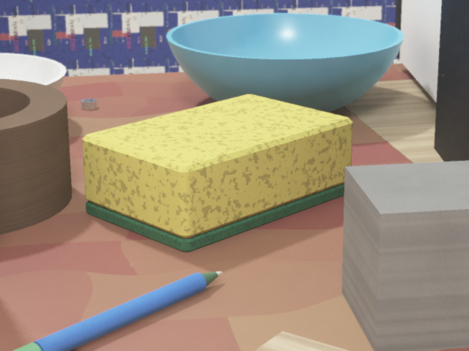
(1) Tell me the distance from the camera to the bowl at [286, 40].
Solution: From the lens, the bowl at [286, 40] is about 75.6 centimeters away.
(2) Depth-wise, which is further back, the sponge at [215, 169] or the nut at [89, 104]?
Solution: Of the sponge at [215, 169] and the nut at [89, 104], the more distant from the viewpoint is the nut.
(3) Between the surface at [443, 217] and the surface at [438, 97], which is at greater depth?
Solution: Checking the surface at [443, 217] against the surface at [438, 97], the farther from the camera turns out to be the surface at [438, 97].
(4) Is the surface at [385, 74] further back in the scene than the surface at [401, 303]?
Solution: yes
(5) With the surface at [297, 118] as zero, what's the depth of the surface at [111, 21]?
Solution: The difference in camera distance, the surface at [111, 21] minus the surface at [297, 118], is 306.1 centimeters.
